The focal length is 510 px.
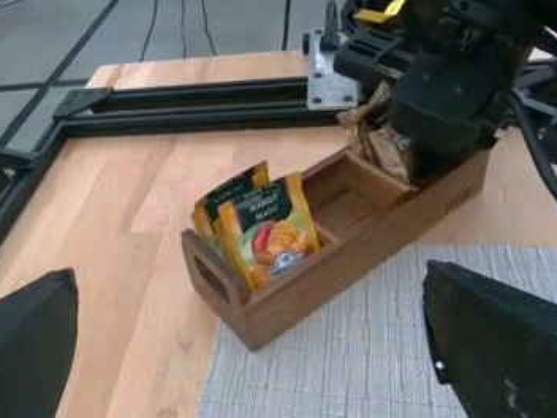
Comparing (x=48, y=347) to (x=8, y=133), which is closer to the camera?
(x=48, y=347)

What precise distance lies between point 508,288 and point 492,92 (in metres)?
0.256

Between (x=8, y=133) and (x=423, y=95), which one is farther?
(x=8, y=133)

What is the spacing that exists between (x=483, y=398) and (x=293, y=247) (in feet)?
0.860

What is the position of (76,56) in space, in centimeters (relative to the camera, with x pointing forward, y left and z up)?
(276.0, 115.0, 87.4)

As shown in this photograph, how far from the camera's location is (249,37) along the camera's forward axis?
2.682 m

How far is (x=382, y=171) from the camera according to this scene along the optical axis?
1.329 feet

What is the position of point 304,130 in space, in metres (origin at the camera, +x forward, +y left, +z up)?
(0.538, -0.025, 0.081)

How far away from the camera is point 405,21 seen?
33.9 cm

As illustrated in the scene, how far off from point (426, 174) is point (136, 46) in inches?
105.49

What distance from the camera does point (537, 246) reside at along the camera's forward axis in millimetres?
404

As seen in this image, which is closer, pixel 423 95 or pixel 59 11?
pixel 423 95

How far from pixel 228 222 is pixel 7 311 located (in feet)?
0.863

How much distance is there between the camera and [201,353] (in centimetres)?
35.3

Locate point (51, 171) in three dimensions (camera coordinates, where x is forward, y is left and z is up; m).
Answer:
(0.525, 0.246, 0.040)

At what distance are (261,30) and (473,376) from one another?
281.6cm

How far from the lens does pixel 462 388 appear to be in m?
0.100

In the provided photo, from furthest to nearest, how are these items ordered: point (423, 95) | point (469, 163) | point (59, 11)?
point (59, 11) > point (469, 163) > point (423, 95)

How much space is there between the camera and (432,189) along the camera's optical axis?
1.291 feet

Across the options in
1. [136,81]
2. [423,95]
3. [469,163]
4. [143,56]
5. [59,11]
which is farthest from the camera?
[59,11]

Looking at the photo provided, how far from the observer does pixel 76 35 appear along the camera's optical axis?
2.982m

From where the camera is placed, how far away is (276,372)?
13.36 inches

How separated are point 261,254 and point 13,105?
2.501 metres
